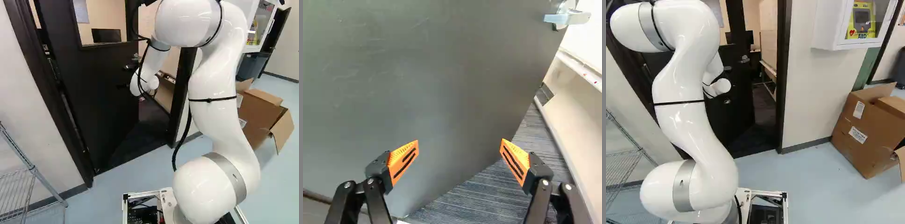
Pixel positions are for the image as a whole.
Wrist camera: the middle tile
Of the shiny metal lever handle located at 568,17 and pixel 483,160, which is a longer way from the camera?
pixel 483,160
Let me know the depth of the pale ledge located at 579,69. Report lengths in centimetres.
77.2cm
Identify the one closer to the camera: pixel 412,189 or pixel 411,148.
pixel 411,148
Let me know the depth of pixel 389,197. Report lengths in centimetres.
49.8cm
